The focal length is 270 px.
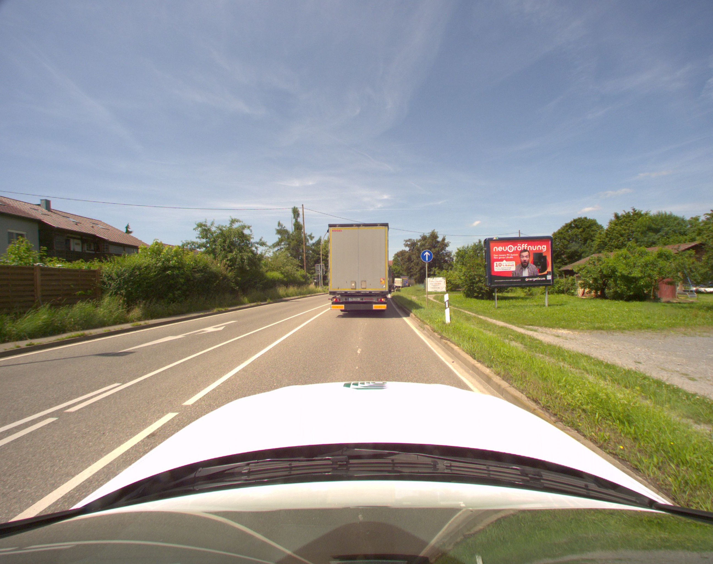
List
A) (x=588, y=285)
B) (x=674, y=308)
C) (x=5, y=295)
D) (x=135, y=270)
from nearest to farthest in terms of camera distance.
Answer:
(x=5, y=295) < (x=135, y=270) < (x=674, y=308) < (x=588, y=285)

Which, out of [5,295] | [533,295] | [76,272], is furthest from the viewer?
[533,295]

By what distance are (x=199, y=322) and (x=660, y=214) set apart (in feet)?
186

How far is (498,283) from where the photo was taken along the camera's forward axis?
1533cm

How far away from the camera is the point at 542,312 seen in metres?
13.1

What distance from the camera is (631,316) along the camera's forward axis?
1122 centimetres

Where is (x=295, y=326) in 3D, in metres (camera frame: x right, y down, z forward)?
(-2.27, 1.58, 9.21)

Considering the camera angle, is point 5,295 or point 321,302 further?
point 321,302

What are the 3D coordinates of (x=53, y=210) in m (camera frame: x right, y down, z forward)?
(-33.55, -7.49, 29.08)

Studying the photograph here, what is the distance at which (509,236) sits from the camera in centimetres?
1524

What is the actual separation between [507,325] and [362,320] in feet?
19.4

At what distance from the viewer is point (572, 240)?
50287mm

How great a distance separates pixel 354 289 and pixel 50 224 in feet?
100

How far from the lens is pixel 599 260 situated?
19162 millimetres

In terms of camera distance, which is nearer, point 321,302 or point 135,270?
point 135,270

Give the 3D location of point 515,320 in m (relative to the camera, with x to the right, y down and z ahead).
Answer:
(6.58, 1.71, 11.42)

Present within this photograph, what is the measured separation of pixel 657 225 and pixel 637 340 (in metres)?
43.8

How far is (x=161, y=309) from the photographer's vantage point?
1151cm

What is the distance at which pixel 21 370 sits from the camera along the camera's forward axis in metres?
4.86

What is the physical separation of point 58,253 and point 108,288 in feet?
74.9

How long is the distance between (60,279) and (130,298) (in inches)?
84.5

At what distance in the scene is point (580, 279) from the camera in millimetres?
22739

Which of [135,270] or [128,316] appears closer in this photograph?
[128,316]
